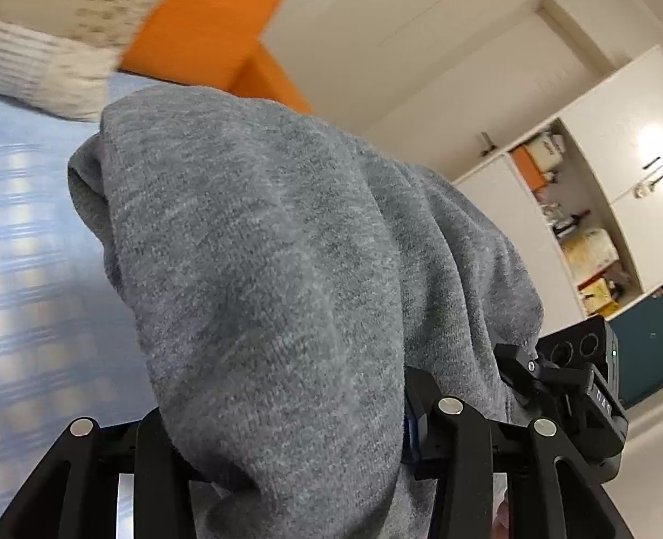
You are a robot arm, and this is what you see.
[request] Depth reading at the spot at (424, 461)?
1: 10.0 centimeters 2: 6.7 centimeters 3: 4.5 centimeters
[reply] 2
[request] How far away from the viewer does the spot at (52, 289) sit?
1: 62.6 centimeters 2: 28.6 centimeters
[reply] 2
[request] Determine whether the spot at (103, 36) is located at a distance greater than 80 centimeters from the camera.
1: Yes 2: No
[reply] 2
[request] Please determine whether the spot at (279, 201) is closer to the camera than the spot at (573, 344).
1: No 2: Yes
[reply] 2
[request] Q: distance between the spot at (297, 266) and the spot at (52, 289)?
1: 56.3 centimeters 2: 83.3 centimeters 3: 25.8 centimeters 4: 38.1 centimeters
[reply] 4
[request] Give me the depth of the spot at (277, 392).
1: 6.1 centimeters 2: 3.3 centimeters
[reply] 1
